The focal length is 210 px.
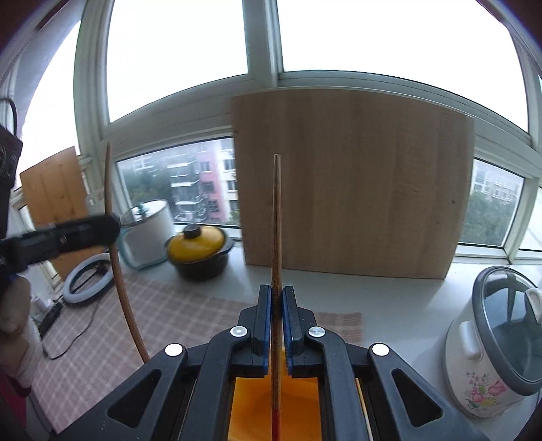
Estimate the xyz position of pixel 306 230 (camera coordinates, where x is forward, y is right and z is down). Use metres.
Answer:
(0.456, 0.074, -0.013)

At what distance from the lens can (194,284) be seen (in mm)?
478

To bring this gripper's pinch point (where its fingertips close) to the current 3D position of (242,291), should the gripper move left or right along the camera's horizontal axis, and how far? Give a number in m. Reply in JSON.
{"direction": "left", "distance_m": 0.070}

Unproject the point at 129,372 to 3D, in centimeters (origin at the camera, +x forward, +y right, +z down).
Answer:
(26.3, -27.4, 26.1)

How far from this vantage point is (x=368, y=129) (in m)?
0.330

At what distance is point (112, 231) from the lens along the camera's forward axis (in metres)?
0.097

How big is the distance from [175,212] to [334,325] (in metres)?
0.638

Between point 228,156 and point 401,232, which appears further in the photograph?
point 228,156

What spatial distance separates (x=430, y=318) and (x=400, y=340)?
0.328 feet

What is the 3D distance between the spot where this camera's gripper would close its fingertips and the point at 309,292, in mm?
331

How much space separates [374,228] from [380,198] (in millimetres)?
67

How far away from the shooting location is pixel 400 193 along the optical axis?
1.191 feet

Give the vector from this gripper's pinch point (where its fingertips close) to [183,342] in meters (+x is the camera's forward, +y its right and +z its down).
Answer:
(0.209, -0.173, 0.169)

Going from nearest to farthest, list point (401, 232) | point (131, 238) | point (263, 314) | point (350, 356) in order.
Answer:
point (350, 356)
point (263, 314)
point (401, 232)
point (131, 238)

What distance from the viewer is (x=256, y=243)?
0.504m

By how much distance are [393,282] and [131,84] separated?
0.985m

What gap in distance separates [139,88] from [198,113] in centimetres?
30.7

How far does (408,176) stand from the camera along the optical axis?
0.344 m

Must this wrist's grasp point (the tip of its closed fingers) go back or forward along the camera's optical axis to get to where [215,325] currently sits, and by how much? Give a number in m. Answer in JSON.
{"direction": "forward", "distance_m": 0.246}

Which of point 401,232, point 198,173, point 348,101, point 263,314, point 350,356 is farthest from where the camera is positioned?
point 198,173

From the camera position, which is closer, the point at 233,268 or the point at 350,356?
the point at 350,356

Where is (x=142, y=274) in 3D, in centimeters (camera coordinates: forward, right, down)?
(51.5, -38.1, 11.0)

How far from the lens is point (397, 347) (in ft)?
0.952

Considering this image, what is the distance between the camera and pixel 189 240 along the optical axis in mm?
468

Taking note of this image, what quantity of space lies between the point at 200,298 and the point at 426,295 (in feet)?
1.740

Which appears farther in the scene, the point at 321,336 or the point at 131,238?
the point at 131,238

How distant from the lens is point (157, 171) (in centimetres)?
63.0
